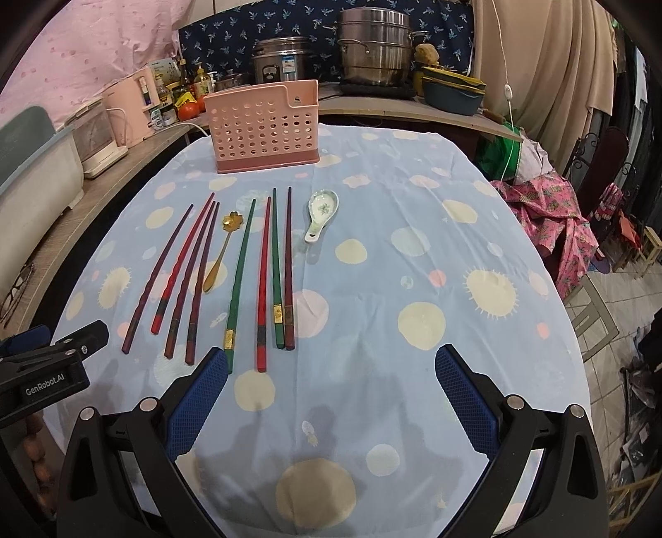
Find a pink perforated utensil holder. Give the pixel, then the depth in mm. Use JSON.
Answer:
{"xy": [265, 128], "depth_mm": 350}

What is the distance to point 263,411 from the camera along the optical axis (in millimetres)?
167

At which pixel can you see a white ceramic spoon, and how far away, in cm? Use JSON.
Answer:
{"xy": [321, 213], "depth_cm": 30.8}

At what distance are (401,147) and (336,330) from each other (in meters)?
0.419

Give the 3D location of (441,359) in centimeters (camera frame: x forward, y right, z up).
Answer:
(10.5, 4.9, -3.7)

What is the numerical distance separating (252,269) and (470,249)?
248 millimetres

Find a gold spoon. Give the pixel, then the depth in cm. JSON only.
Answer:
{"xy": [214, 274], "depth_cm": 25.2}

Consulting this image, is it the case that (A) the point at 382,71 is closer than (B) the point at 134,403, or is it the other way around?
(B) the point at 134,403

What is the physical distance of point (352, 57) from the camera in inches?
25.18

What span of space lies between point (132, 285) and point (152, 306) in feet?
0.189

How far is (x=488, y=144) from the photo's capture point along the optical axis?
74.6cm

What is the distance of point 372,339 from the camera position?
0.206 m

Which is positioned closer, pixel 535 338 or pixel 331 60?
pixel 535 338

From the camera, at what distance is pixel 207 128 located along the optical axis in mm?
635

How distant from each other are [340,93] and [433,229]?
2.551 ft

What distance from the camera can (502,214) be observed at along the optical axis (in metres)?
0.325

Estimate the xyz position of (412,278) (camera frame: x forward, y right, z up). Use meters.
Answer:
(0.245, 0.079, 0.000)

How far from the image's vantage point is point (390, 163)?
40.7 cm

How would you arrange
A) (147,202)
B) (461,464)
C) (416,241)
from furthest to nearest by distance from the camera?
(147,202) → (416,241) → (461,464)

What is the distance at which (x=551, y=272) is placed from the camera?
0.638 meters
